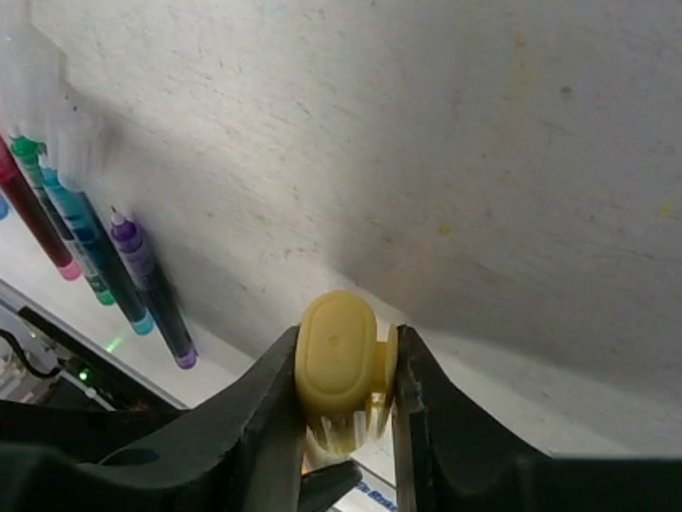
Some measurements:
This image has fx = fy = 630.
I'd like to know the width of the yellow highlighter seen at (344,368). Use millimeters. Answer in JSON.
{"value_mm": 18}
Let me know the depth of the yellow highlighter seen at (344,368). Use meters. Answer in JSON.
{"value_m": 0.111}
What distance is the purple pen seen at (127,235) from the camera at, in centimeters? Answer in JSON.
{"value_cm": 21.3}
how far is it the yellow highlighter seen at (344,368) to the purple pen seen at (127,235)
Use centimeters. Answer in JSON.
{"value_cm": 13.3}
